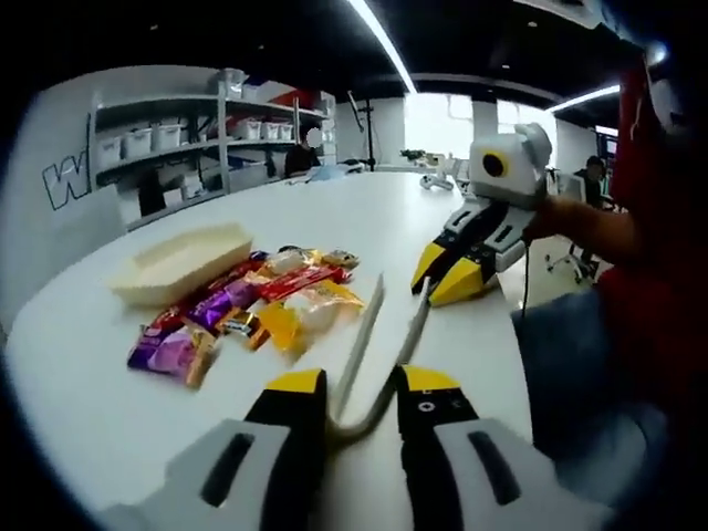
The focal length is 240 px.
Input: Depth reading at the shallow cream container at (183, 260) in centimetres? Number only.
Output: 27.5
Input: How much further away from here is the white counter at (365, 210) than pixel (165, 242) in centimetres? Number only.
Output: 21.1
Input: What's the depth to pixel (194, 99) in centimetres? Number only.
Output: 139.3
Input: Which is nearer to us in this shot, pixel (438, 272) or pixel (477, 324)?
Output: pixel (477, 324)
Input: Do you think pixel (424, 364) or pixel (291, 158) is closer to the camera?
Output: pixel (424, 364)
